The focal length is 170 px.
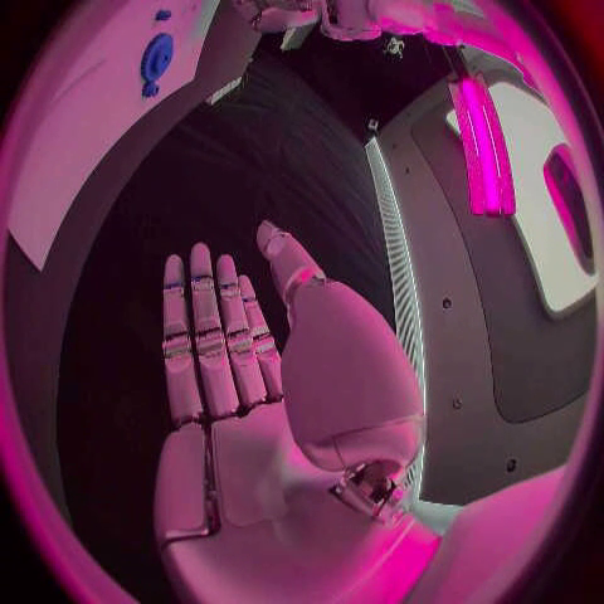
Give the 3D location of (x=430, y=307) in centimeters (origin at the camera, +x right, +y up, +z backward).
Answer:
(112.6, -4.1, -118.4)

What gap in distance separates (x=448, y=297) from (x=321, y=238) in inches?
44.19

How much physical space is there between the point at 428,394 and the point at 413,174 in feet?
6.048

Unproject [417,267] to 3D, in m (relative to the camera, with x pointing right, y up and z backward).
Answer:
(1.114, 0.259, -1.354)

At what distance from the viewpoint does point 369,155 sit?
201.5cm

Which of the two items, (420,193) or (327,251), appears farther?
(420,193)

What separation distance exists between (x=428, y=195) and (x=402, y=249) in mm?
573

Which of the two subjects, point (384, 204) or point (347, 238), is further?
point (384, 204)

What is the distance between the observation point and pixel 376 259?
1441 mm

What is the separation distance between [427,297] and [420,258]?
1.039 ft

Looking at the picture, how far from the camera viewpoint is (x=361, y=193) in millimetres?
1555

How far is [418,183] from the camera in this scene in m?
1.419

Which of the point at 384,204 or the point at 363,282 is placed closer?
the point at 363,282

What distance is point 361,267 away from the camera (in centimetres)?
125.1

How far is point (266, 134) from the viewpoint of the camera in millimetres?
889

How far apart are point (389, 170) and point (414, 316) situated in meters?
1.555

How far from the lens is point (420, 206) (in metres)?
1.377

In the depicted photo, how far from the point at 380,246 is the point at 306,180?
0.939 meters

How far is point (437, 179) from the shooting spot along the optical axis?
1235 millimetres

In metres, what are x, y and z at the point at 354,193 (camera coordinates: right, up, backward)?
(0.532, 0.832, -1.445)

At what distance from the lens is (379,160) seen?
1.886 metres
